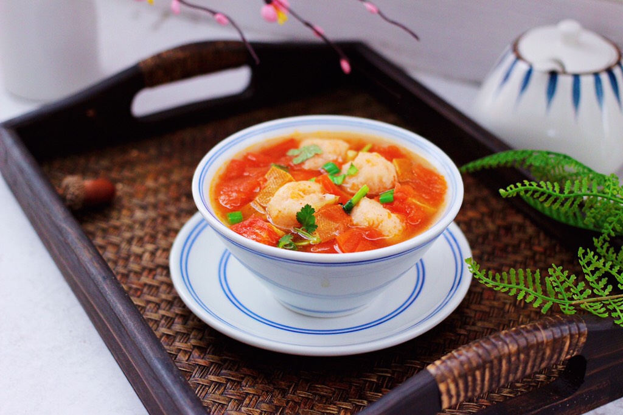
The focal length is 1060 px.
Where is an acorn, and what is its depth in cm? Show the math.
Location: (86, 191)
Opposite edges: (58, 191), (115, 191)
Apparent size = 115 - 58 = 57 px
Physical size: about 3.3 cm
Distance from the camera = focal length * physical size / apparent size = 1060 * 3.3 / 57 = 61.4 cm
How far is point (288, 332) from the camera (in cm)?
50.9
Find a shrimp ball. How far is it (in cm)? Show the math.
Location: (295, 202)
Opposite edges: (266, 215), (322, 190)
Apparent size = sqrt((322 - 266)^2 + (215 - 190)^2) = 61 px
Physical size: about 2.9 cm
Distance from the camera = focal length * physical size / apparent size = 1060 * 2.9 / 61 = 50.4 cm
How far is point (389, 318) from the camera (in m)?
0.52
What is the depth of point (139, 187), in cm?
64.7
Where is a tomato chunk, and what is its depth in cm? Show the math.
Location: (258, 230)
Opposite edges: (232, 225), (280, 237)
Apparent size = sqrt((280 - 232)^2 + (237 - 225)^2) = 49 px
Physical size: about 2.4 cm
Distance from the camera = focal length * physical size / apparent size = 1060 * 2.4 / 49 = 51.9 cm
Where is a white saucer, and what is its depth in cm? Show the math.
Location: (306, 333)
Opposite edges: (177, 290), (459, 303)
Apparent size = sqrt((459 - 177)^2 + (303 - 290)^2) = 282 px
Physical size: about 14.0 cm
Distance from the camera = focal length * physical size / apparent size = 1060 * 14.0 / 282 = 52.6 cm
